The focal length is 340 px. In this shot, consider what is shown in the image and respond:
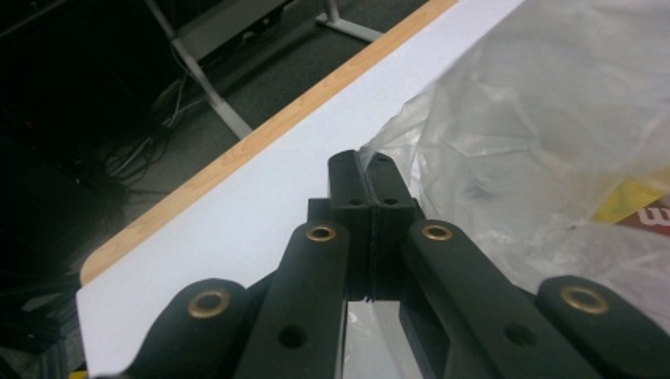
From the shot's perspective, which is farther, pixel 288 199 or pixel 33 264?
pixel 33 264

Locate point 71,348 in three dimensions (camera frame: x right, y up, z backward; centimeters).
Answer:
(-80.8, -48.6, -104.4)

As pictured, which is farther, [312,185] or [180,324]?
[312,185]

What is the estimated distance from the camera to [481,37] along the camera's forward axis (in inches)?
15.06

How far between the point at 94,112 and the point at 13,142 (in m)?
0.397

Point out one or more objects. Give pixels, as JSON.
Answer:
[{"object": "film", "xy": [539, 119]}]

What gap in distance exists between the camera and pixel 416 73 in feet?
1.263

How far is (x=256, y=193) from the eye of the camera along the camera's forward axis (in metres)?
0.340

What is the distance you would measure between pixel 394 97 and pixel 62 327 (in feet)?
4.286

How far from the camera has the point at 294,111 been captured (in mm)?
425

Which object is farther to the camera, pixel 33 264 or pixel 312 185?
pixel 33 264

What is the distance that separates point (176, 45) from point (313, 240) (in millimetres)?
1592

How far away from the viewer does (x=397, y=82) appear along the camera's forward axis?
1.260 ft

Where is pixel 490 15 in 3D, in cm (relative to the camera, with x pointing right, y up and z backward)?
(18.9, 21.2, -41.3)

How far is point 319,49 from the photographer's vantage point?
1738mm

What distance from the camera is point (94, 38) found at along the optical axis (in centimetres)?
124.0

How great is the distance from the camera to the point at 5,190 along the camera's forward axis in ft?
3.410

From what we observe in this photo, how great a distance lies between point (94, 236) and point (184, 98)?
80.4cm
